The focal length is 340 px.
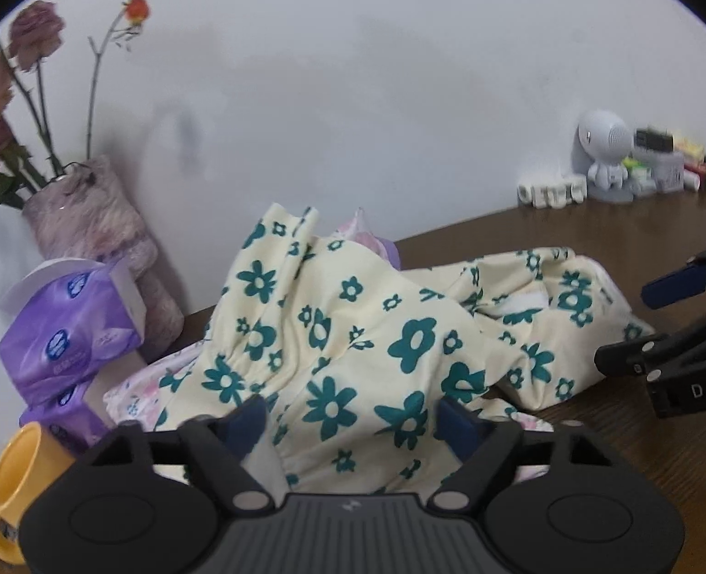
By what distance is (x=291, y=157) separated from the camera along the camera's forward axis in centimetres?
38.2

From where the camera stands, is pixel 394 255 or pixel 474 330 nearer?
pixel 474 330

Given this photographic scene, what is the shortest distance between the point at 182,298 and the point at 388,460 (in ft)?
1.311

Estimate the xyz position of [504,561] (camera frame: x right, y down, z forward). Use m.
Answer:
(0.025, 0.044, 0.038)

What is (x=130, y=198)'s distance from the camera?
0.364 meters

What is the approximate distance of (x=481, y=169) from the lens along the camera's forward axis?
41.7 centimetres

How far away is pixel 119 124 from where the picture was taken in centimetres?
31.9

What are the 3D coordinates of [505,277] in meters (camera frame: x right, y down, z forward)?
(0.108, -0.009, 0.225)

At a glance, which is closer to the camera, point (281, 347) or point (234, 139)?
point (281, 347)

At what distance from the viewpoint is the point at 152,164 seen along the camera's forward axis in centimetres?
35.3

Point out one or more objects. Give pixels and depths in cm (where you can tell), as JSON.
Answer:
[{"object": "yellow mug", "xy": [13, 483]}, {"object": "fuzzy vase", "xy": [100, 227], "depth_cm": 27.8}, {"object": "pale pink printed cloth", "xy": [138, 396], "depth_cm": 20.6}, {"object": "brown table", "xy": [627, 236], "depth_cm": 29.8}]

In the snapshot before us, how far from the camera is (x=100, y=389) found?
8.71 inches

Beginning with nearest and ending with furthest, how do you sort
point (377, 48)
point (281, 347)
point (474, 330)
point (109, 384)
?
point (474, 330), point (281, 347), point (109, 384), point (377, 48)

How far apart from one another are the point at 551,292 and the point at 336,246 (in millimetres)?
176

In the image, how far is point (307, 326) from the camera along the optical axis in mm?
204

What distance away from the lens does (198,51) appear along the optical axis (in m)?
0.301

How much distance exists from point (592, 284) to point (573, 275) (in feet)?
0.064

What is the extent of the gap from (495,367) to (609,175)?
1.378 ft
